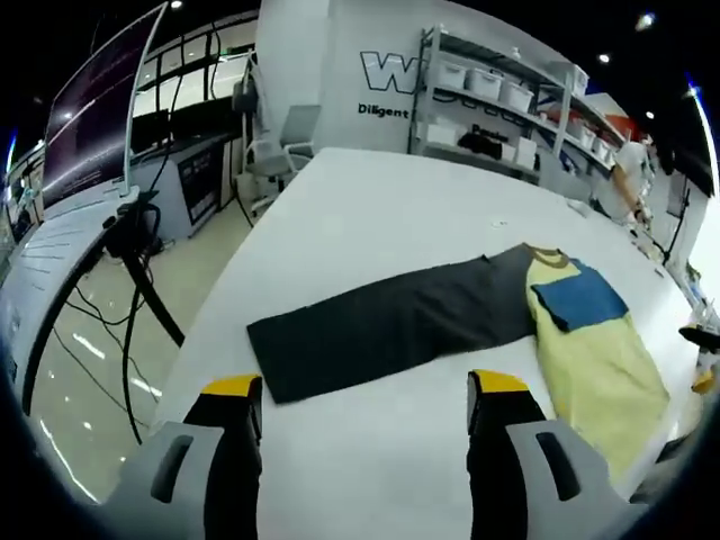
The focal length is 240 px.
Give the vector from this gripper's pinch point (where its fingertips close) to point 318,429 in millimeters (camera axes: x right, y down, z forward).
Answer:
(-31, 66, 20)

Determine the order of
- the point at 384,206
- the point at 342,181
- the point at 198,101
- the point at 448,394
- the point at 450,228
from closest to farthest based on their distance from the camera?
the point at 448,394 < the point at 450,228 < the point at 384,206 < the point at 342,181 < the point at 198,101

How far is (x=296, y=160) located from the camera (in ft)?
5.949

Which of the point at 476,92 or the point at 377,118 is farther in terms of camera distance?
the point at 377,118

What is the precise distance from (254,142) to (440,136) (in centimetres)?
166.8

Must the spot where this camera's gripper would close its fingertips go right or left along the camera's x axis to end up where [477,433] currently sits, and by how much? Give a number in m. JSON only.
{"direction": "right", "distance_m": 0.048}

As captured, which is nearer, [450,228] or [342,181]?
[450,228]

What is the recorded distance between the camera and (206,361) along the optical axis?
0.171 metres

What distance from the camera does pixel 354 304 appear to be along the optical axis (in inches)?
9.50

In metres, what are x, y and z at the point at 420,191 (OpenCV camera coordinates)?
(0.132, -0.188, 0.542)

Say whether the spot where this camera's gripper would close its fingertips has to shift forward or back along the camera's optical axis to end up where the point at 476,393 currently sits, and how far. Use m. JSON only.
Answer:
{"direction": "back", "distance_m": 0.039}

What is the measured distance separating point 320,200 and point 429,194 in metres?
0.262

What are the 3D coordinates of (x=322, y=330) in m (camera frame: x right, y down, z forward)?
(-0.040, 0.056, 0.214)

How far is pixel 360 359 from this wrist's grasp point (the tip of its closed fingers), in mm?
75

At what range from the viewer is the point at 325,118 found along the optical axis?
211.7 cm

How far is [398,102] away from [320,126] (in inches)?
34.18

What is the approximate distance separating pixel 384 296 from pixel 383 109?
98.66 inches

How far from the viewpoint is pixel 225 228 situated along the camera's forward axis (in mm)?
1733

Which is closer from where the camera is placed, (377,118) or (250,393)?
(250,393)

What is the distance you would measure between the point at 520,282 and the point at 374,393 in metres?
0.257

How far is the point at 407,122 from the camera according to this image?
216.4cm

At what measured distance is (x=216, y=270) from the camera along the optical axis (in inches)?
53.24

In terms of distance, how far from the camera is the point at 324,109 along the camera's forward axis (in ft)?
6.737

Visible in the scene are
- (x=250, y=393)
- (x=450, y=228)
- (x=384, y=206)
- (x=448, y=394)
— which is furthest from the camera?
(x=384, y=206)

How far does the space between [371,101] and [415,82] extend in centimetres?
52.5

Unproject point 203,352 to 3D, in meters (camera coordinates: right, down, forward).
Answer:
(-0.152, 0.077, 0.176)

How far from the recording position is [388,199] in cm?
47.8
